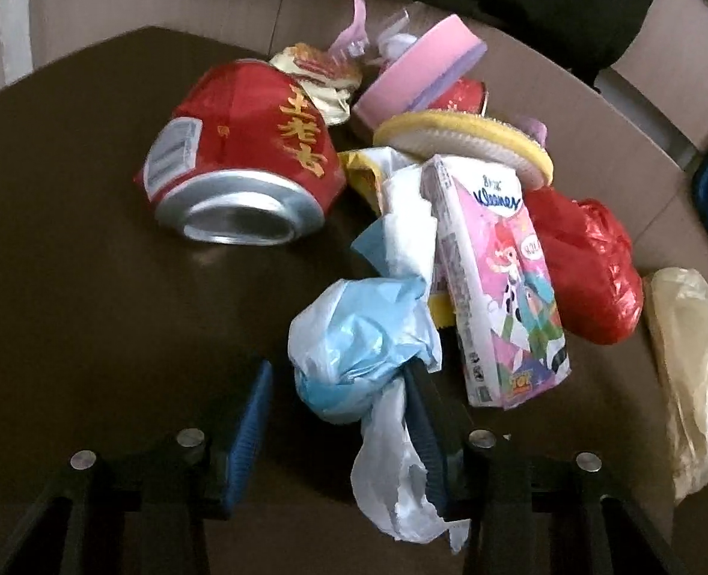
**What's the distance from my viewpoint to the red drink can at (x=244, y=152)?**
123mm

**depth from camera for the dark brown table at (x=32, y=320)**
103mm

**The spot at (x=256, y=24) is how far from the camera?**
288mm

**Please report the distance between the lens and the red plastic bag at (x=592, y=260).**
158mm

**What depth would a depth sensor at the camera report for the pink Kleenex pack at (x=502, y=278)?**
144mm

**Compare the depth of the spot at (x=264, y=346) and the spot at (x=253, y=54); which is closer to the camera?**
The spot at (x=264, y=346)

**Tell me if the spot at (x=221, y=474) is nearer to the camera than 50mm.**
No

